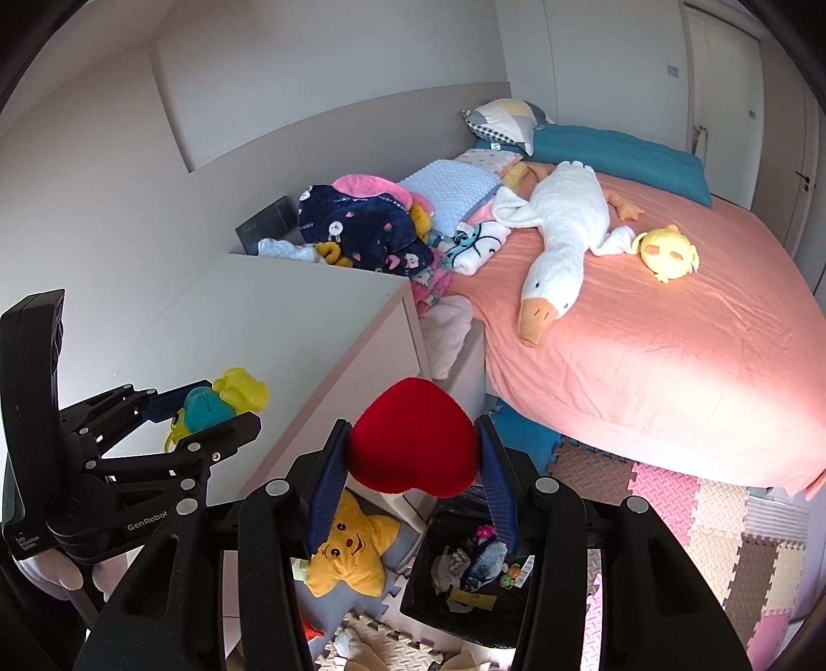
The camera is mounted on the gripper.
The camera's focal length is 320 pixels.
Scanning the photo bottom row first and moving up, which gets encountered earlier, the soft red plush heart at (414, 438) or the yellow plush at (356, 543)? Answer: The yellow plush.
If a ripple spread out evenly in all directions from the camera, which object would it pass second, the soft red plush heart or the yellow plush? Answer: The yellow plush.
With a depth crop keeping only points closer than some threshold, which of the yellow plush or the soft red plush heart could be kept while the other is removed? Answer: The soft red plush heart.
